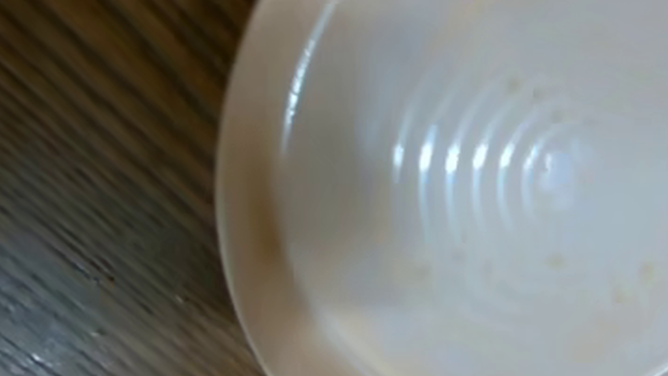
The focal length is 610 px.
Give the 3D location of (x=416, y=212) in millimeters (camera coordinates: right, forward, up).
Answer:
(21, 156, -6)

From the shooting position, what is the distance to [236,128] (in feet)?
0.452

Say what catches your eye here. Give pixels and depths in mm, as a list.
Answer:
- plate [564, 165]: 157 mm

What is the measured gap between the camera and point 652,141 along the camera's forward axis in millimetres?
159

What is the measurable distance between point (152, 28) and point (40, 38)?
0.072 feet

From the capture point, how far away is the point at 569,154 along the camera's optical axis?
15.6 cm

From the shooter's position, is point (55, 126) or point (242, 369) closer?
point (55, 126)

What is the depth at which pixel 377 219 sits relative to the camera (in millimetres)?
155

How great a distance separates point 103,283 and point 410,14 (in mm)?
96

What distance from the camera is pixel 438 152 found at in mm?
151

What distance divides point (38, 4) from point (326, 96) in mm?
61

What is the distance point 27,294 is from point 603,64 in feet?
0.495

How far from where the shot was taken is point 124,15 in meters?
0.135

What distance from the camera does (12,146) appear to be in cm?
13.9

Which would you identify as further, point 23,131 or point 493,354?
point 493,354

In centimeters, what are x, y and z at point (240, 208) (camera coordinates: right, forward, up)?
(-2.1, 14.3, -0.5)

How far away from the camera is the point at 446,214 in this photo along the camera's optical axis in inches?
6.14

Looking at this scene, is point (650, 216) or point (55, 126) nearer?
point (55, 126)
